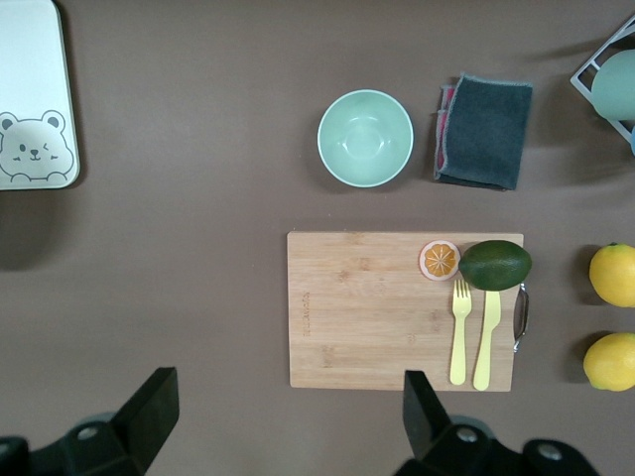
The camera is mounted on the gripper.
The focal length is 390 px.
(1) Distance of pixel (287, 274) from the lens?
A) 0.869 metres B) 1.316 metres C) 0.379 metres D) 0.574 metres
Solution: D
(2) Distance of pixel (220, 33) from the lens?
A) 0.529 metres B) 1.065 metres
Solution: A
(3) Distance of pixel (472, 244) from the lens?
A) 0.988 metres B) 0.538 metres
Solution: B
(4) Distance of pixel (126, 141) from the lens?
A) 0.293 metres B) 0.154 metres C) 0.081 metres D) 0.559 metres
Solution: D
(5) Distance of pixel (370, 35) from the lens?
A) 0.518 metres B) 4.543 metres C) 1.068 metres D) 2.202 metres
Solution: A
(6) Distance of pixel (335, 233) from the lens?
A) 0.550 metres B) 0.348 metres
Solution: A
(7) How far off is pixel (327, 396) from whoever took this picture?
A) 0.314 metres B) 0.599 metres C) 0.165 metres
Solution: B
